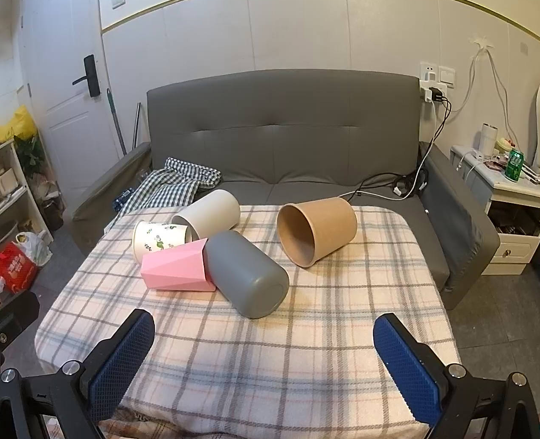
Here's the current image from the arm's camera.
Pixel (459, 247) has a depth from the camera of 0.582 meters.
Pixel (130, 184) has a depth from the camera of 1.026 meters.
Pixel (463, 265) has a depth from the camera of 0.552 meters.
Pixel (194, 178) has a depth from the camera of 1.059 meters.
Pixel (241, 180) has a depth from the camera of 1.083 meters.
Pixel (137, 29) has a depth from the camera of 0.902 meters.
